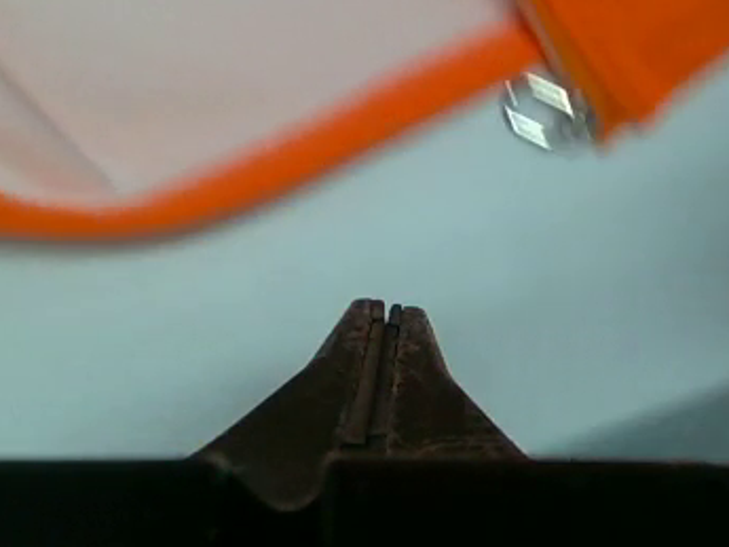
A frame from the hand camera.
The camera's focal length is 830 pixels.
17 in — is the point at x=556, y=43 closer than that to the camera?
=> Yep
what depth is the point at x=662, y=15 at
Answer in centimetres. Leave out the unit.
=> 27.2
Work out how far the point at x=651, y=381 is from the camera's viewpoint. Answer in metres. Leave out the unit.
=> 0.308
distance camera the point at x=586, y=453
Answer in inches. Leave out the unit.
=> 12.2
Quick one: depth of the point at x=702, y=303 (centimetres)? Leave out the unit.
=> 30.6
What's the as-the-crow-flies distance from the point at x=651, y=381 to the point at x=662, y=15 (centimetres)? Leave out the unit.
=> 13.3
